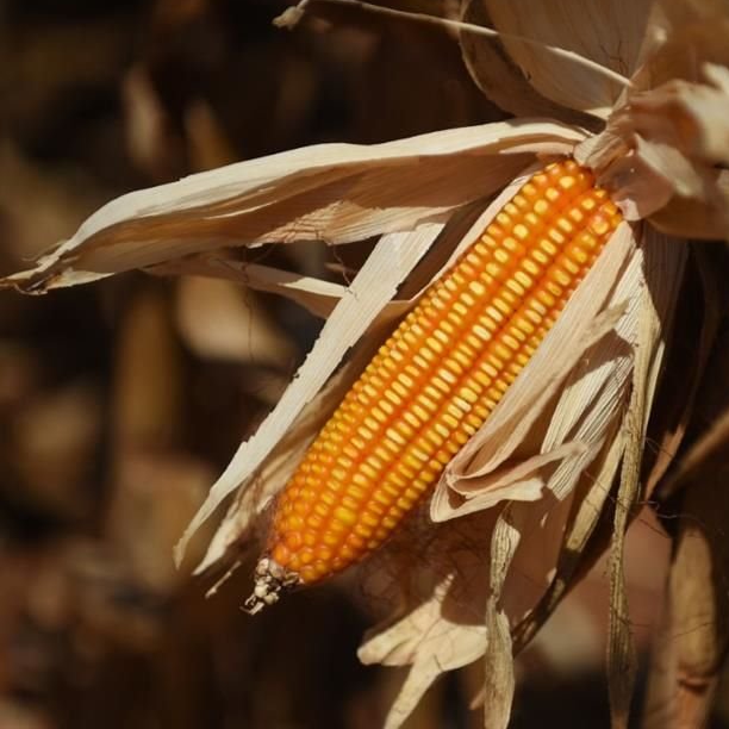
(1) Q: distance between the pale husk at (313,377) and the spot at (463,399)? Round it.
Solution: 0.06m
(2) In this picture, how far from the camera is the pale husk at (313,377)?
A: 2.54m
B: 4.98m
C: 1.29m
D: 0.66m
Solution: D
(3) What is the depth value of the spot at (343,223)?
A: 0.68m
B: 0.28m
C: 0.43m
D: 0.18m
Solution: A
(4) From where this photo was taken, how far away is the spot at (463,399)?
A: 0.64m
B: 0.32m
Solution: A
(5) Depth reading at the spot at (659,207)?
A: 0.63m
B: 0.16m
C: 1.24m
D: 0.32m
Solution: A
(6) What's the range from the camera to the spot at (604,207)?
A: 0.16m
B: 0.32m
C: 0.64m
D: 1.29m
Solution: C
